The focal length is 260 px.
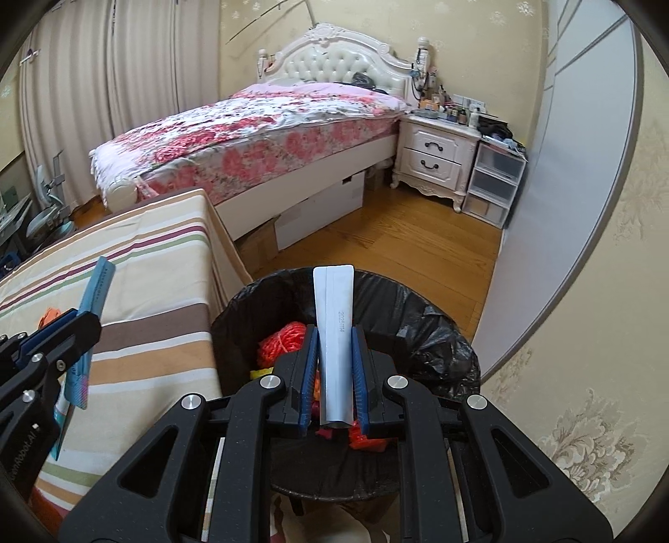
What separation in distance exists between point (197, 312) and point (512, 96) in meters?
2.10

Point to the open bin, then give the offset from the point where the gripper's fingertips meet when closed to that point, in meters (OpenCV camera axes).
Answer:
(393, 301), offset (0.069, 0.002, 0.177)

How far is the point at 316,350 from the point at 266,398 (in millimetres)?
39

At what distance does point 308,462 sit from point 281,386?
180 mm

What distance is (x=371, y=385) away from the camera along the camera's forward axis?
0.08 m

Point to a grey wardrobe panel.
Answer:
(576, 176)

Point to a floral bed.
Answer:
(267, 125)

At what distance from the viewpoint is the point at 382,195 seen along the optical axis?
1687mm

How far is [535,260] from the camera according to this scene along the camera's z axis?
0.48 metres

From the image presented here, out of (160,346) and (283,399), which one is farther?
(160,346)

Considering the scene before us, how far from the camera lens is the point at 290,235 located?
121.5 cm

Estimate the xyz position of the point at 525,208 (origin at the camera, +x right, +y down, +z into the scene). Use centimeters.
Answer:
(85.1, -27.3, 90.6)

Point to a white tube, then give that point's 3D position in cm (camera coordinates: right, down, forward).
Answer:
(334, 317), at (0.0, 2.3, 12.3)

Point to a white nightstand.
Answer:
(435,154)

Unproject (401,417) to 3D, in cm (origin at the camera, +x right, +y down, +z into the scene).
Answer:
(2.0, 4.5, 6.7)

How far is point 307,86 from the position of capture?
1.63m

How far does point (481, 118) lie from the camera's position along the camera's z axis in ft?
4.22

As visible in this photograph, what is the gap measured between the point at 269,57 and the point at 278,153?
2.30m

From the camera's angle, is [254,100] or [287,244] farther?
[254,100]

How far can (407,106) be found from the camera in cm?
136.7

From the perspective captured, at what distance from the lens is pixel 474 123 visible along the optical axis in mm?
1327

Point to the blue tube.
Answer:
(94, 301)

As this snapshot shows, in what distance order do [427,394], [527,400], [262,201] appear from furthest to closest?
1. [262,201]
2. [527,400]
3. [427,394]
